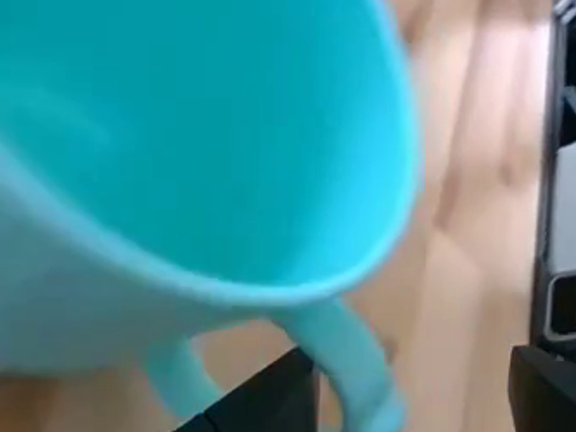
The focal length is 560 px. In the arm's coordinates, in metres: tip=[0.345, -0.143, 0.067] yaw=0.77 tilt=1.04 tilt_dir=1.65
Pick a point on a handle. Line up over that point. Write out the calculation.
Handle: at (175, 374)
Where the gripper would land: (197, 414)
Gap right in the image ≈ -0.011 m
Gap up in the image ≈ 0.010 m
Image right, in the arm's axes = (cos(yaw), sin(yaw)) = (cos(0.77), sin(0.77)) = (0.718, 0.696)
Image up, in the arm's axes = (-sin(yaw), cos(yaw)) = (-0.696, 0.718)
Move = gap right · image right + gap up · image up = -0.011 · (0.718, 0.696) + 0.010 · (-0.696, 0.718) = (-0.015, 0.000) m
New position = tip + move = (0.345, -0.143) + (-0.015, 0.000) = (0.330, -0.143) m
Length of the move = √((-0.015)² + 0.000²) = 0.015 m
Lined up already (within 0.02 m)? 0.015 < 0.02, so yes
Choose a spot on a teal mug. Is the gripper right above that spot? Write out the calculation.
Teal mug: at (118, 152)
Where the gripper would land: (197, 414)
Gap right in the image ≈ -0.039 m
Gap up in the image ≈ 0.067 m
Image right, in the arm's axes = (cos(yaw), sin(yaw)) = (cos(0.77), sin(0.77)) = (0.718, 0.696)
Image up, in the arm's axes = (-sin(yaw), cos(yaw)) = (-0.696, 0.718)
Move = gap right · image right + gap up · image up = -0.039 · (0.718, 0.696) + 0.067 · (-0.696, 0.718) = (-0.075, 0.021) m
New position = tip + move = (0.345, -0.143) + (-0.075, 0.021) = (0.270, -0.122) m
Length of the move = √((-0.075)² + 0.021²) = 0.078 m
Lined up (within 0.02 m)? 0.078 ≥ 0.02, so no
